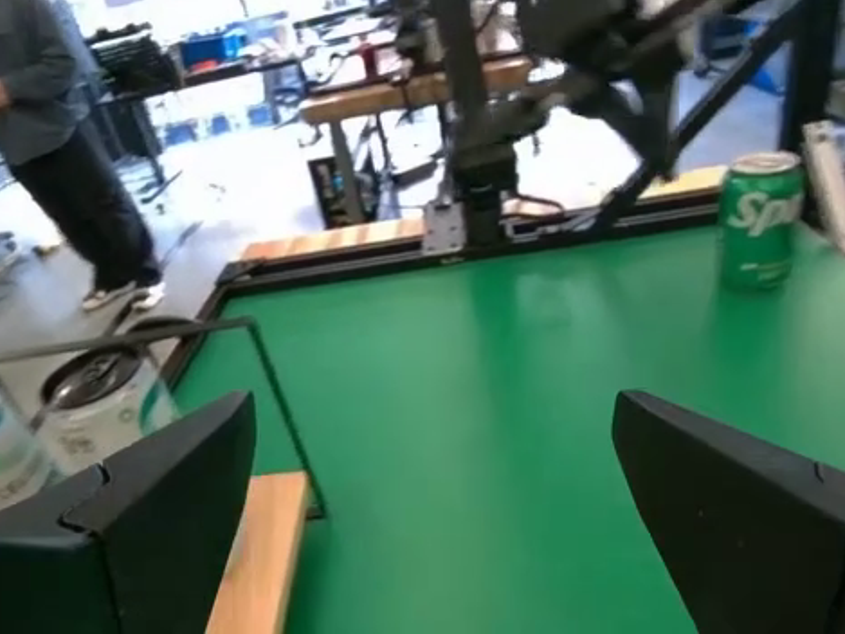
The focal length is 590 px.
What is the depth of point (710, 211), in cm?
72.7
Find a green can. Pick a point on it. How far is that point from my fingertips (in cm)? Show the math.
Where the fingertips would meet: pixel (436, 417), depth: about 11.0 cm
Green can: pixel (759, 217), depth: about 54.5 cm
Forward = object depth - fingertip depth = 54.5 - 11.0 = 43.5 cm
Right of the fingertips: about 34.5 cm
Down from the fingertips: about -11.2 cm
Distance = sqrt(forward^2 + right^2 + down^2) = sqrt(43.5^2 + 34.5^2 + (-11.2)^2) = 56.6 cm
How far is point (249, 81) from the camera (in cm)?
475.5
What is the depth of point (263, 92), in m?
4.71
